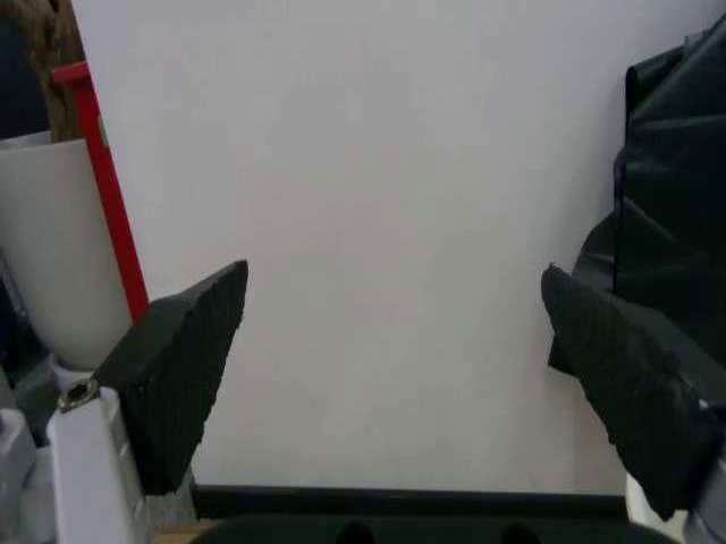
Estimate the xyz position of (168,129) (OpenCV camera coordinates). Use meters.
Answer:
(-0.239, -0.133, 0.450)

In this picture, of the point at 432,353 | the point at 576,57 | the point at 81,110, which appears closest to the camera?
the point at 576,57

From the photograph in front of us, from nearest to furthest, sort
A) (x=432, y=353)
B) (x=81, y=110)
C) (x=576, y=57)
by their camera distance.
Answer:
(x=576, y=57), (x=432, y=353), (x=81, y=110)

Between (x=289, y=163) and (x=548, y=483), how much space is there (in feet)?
1.519

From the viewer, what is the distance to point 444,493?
20.54 inches

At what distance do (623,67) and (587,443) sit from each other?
33.9 cm

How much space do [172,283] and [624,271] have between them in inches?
21.81

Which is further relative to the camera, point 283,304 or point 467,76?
point 283,304

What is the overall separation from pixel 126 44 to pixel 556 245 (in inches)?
20.93

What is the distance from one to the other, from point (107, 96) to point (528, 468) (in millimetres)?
652

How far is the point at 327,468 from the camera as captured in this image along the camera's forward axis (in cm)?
54.2

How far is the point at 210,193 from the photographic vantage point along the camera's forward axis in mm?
463

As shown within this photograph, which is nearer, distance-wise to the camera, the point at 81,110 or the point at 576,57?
the point at 576,57

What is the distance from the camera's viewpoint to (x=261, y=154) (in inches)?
17.33

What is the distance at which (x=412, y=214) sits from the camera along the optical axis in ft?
1.418

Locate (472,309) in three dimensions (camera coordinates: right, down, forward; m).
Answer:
(0.135, 0.033, 0.450)

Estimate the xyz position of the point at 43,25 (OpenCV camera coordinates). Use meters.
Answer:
(-0.644, -0.376, 0.736)

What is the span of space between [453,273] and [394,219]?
86 millimetres

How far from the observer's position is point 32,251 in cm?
70.8

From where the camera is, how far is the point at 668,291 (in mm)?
376

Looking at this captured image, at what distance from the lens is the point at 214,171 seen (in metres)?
0.455

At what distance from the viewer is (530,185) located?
0.405m

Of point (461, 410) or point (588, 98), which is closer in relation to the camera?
point (588, 98)
